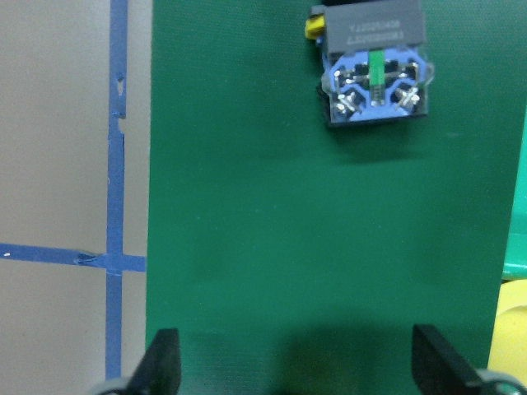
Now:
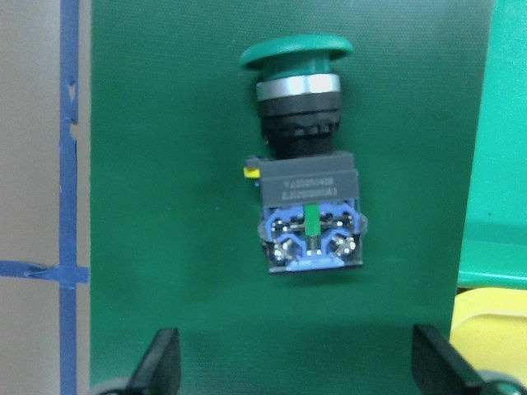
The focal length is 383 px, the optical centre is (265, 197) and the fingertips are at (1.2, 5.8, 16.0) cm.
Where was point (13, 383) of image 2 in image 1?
[61, 364]
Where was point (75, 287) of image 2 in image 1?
[121, 274]
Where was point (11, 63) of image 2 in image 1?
[62, 62]
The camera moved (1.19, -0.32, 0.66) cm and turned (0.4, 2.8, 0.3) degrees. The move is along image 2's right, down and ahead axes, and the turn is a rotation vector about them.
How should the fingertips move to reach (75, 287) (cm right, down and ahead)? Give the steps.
Match in image 1: (121, 274)
Lens distortion: small
Corrected for the turn = (121, 274) rotated by (-0.4, -2.8, -0.3) degrees = (99, 279)
Parallax in x = 99 - 75 = 24 px
Pixels from centre = 99 - 265 = -166 px
Depth = (focal length * move right - pixels from centre * move ahead) / parallax = (383 * 1.19 - (-166) * 0.66) / 24 = (455.77 - (-109.56)) / 24 = 565.33 / 24 = 23.6 cm
Right of the camera = (x - centre x) * depth / focal length = (75 - 265) * 23.6 / 383 = -11.7 cm
Down from the camera = (y - centre y) * depth / focal length = (287 - 197) * 23.6 / 383 = 5.5 cm
Offset = (right, down, depth) - fingertips = (-11.7, 5.5, 23.6) - (1.2, 5.8, 16.0) = (-12.9, -0.3, 7.6) cm
Between the fingers? no
